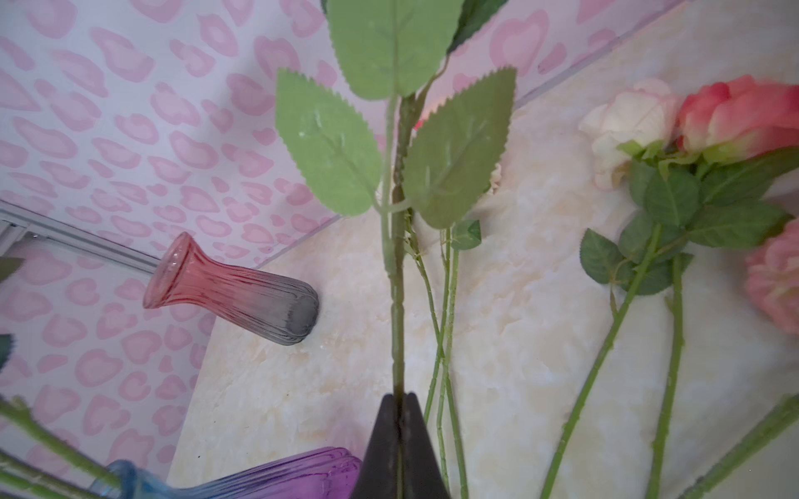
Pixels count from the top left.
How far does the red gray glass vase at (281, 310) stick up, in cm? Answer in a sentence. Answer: The red gray glass vase at (281, 310) rises 21.4 centimetres from the table.
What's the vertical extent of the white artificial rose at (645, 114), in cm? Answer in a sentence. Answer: As it sits, the white artificial rose at (645, 114) is 5.7 centimetres tall.
